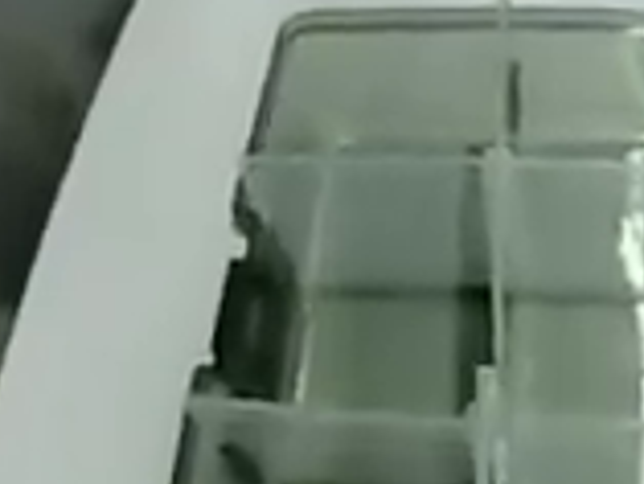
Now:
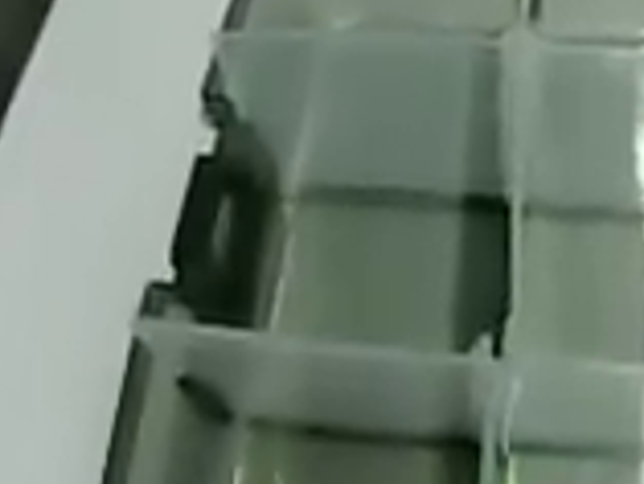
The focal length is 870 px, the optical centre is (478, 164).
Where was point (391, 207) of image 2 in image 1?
[395, 298]
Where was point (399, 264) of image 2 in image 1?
[404, 346]
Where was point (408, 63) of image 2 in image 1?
[404, 177]
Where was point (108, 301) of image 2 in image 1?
[148, 387]
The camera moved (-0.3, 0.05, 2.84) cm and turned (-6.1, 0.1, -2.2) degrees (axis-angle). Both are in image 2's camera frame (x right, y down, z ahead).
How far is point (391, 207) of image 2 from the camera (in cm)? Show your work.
Match in image 1: (395, 298)
Lens distortion: small
Without the rotation = (395, 298) rotated by (6.1, -0.1, 2.2) degrees = (391, 201)
Shift in y = 201 - 207 = -6 px, too small to triangulate
Depth ≈ 19.2 cm
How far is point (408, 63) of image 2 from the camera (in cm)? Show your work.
Match in image 1: (404, 177)
Lens distortion: small
Without the rotation = (404, 177) rotated by (6.1, -0.1, 2.2) degrees = (403, 81)
Shift in y = 81 - 63 = 18 px
Pixels from centre = 81 - 164 = -83 px
Depth = (focal length · move down - pixels from centre · move ahead) / shift = (870 · 0.05 - (-83) · 2.84) / 18 = (43.5 - (-235.72)) / 18 = 279.22 / 18 = 15.5 cm
